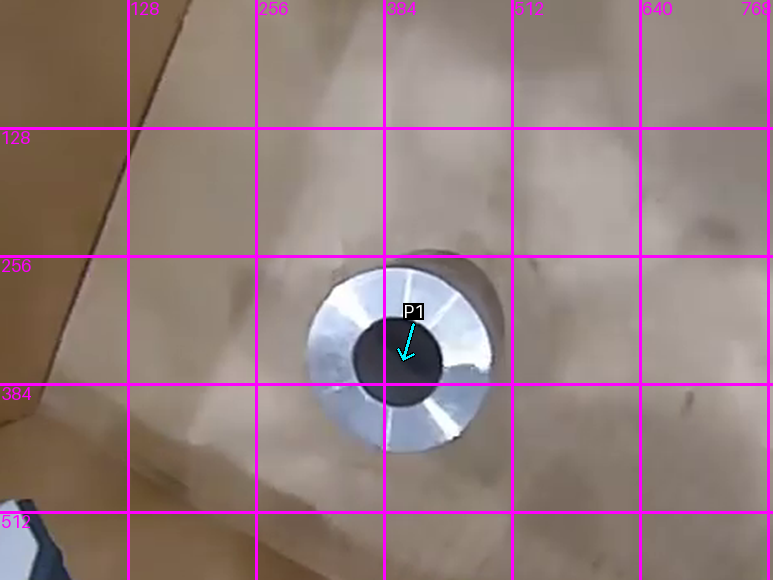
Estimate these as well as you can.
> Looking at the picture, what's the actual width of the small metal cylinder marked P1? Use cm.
Around 4.1 centimetres
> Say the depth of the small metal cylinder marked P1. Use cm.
Around 17.4 centimetres
